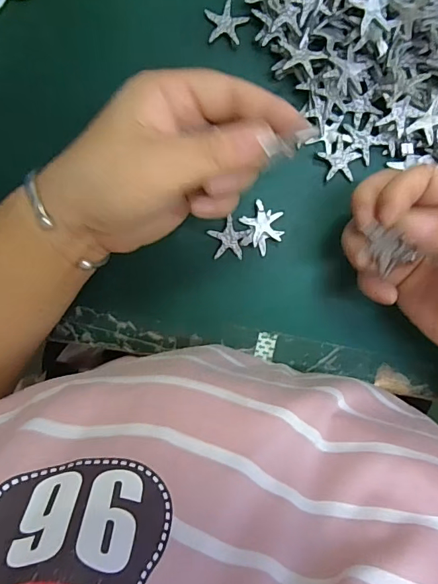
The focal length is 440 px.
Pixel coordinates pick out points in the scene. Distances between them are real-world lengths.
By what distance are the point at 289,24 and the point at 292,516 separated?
0.888 feet

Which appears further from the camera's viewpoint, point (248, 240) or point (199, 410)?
point (248, 240)

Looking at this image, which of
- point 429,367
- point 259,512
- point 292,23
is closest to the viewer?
point 259,512

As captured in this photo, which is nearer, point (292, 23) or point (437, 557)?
point (437, 557)

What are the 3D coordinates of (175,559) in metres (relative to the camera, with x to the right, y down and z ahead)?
(-0.013, 0.081, 0.134)

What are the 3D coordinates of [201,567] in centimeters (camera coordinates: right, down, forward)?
(-0.5, 8.6, 13.7)

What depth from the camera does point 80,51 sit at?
27.8 cm

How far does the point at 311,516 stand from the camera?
178 millimetres

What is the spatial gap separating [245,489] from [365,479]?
0.211ft

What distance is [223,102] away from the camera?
0.661 ft

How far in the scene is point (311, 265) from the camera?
30.1 cm

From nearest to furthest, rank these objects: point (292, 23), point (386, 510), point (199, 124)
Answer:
point (386, 510) → point (199, 124) → point (292, 23)

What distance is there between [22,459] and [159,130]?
143 mm

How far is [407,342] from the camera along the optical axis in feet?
1.018

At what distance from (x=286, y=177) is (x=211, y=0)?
119 mm

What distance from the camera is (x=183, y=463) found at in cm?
15.5

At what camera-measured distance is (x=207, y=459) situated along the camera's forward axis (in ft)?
0.528

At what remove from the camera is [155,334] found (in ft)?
0.980

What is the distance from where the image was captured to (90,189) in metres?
0.195

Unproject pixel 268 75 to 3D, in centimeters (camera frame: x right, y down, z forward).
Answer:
(3.2, -14.1, 28.6)

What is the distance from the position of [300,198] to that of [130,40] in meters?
0.147

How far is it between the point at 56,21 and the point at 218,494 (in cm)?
28.6

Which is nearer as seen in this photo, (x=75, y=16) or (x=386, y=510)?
(x=386, y=510)
